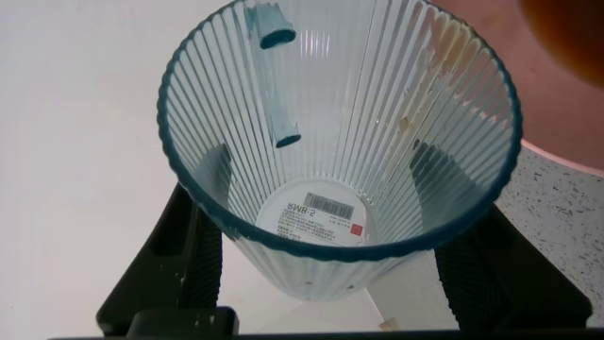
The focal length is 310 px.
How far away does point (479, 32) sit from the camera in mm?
152

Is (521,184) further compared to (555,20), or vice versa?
(521,184)

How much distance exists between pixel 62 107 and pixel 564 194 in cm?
46.2

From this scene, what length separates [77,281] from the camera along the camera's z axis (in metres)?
0.488

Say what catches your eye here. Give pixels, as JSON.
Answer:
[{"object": "ribbed cup", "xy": [336, 132]}]

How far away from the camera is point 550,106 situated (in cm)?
13.9

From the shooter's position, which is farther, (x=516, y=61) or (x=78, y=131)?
(x=78, y=131)

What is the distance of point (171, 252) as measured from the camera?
79 mm

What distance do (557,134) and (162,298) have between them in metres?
0.162

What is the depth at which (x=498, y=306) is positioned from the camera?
69 millimetres

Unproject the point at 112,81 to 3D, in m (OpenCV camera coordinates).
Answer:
(-0.194, -0.092, 0.320)

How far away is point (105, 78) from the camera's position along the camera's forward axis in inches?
12.45

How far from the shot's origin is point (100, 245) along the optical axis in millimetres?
451

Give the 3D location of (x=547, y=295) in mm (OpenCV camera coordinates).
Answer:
(55, 27, 66)

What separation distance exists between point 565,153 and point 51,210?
1.686 feet

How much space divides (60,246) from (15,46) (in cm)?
28.2

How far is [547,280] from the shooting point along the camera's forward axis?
6.8 centimetres

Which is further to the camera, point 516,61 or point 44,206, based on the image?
point 44,206
